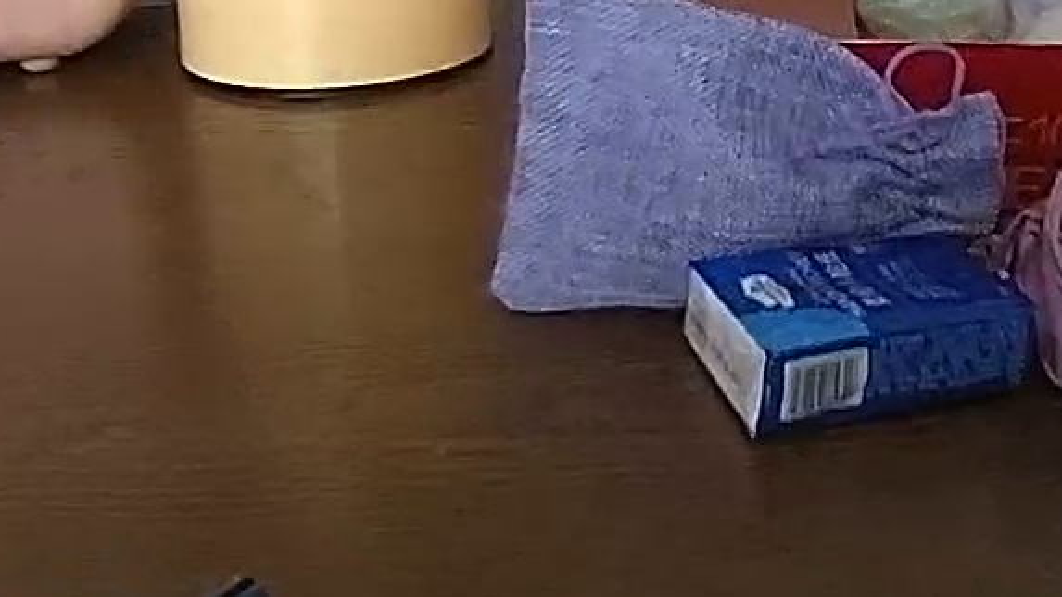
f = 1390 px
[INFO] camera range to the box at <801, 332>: 322mm
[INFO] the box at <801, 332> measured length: 83mm
